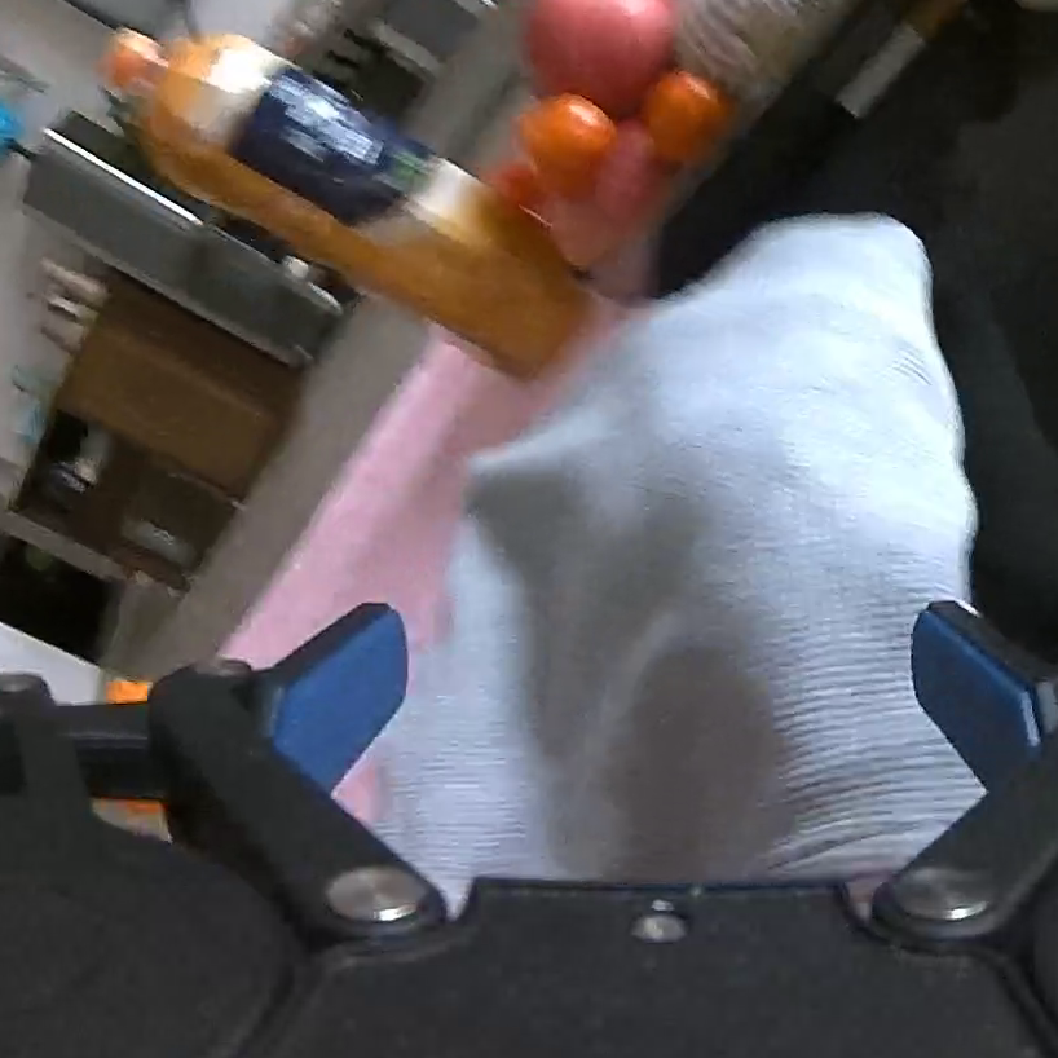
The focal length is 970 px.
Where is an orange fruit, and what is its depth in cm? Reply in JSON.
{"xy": [683, 111], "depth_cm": 40.1}
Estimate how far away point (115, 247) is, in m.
2.148
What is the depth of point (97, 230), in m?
2.111
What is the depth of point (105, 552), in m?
2.460
